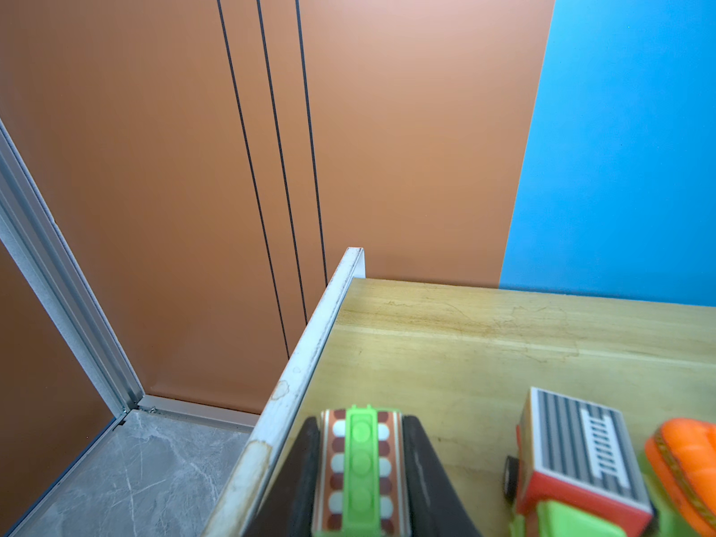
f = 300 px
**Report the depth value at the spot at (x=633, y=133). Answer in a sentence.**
The z-distance from the camera to the spot at (x=633, y=133) is 24.5 cm.

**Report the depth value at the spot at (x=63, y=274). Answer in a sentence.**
The z-distance from the camera to the spot at (x=63, y=274) is 45.5 cm.

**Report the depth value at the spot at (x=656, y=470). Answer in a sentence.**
The z-distance from the camera to the spot at (x=656, y=470) is 9.5 cm.

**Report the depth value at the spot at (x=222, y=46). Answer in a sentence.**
The z-distance from the camera to the spot at (x=222, y=46) is 27.7 cm.

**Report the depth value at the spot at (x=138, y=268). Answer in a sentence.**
The z-distance from the camera to the spot at (x=138, y=268) is 44.0 cm.

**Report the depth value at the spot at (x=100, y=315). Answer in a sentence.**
The z-distance from the camera to the spot at (x=100, y=315) is 50.4 cm.

